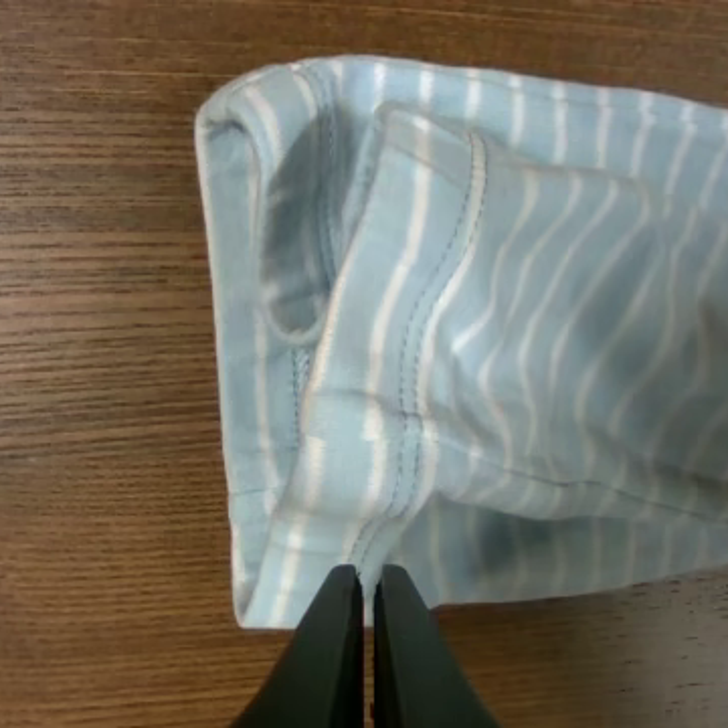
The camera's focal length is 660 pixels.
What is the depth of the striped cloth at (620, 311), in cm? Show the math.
Actual span ≈ 12.1 cm
Edges: (603, 87), (642, 579)
Apparent span = √((642 − 603)² + (579 − 87)²) = 494 px
Depth = focal length × actual span / apparent span = 660 × 12.1 / 494 = 16.2 cm
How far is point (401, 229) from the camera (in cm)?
12.8
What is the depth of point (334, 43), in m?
0.14
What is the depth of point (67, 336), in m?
0.14
